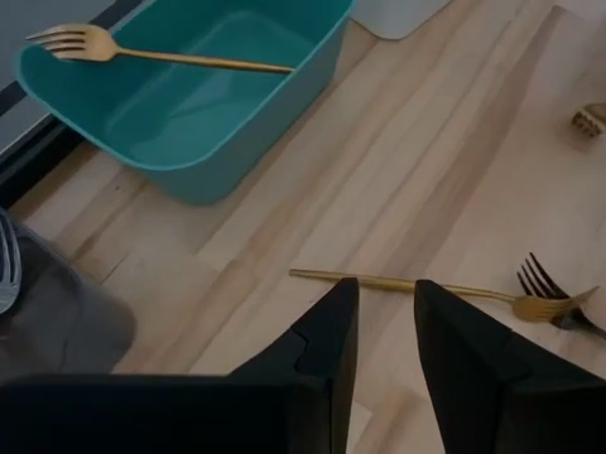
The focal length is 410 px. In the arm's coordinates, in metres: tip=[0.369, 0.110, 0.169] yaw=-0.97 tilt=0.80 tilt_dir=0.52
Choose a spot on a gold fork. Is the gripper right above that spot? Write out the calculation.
Gold fork: pixel (164, 54)
Going straight down, the gripper lands at: (352, 375)
Error right in the picture ≈ -0.145 m
Error up in the picture ≈ 0.220 m
Picture right, in the arm's axes = (cos(yaw), sin(yaw)) = (cos(-0.97), sin(-0.97)) = (0.565, -0.825)
Picture up, in the arm's axes = (-sin(yaw), cos(yaw)) = (0.825, 0.565)
Move = error right × picture right + error up × picture up = -0.145 × (0.565, -0.825) + 0.220 × (0.825, 0.565) = (0.100, 0.244) m
Target = tip + move = (0.369, 0.110) + (0.100, 0.244) = (0.469, 0.354) m
Length of the move = √(0.100² + 0.244²) = 0.264 m
Lined up (within 0.02 m)? 0.264 ≥ 0.02, so no
